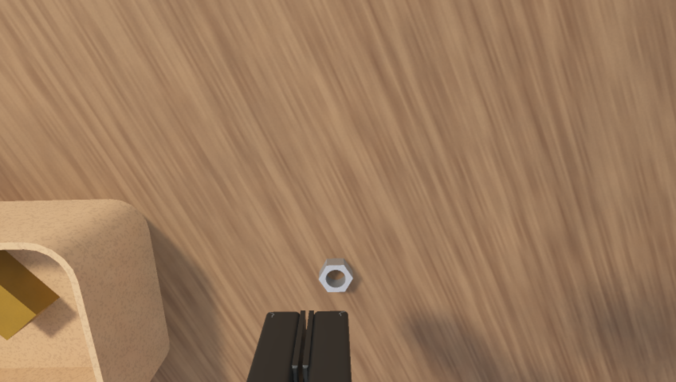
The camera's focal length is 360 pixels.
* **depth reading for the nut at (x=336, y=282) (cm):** 20.0
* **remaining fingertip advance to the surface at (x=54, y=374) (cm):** 7.5
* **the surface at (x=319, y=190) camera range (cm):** 18.9
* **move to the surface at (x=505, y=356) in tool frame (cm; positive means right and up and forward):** (11.1, -8.2, 8.2)
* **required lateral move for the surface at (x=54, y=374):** left
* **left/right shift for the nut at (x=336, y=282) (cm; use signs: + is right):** 0.9
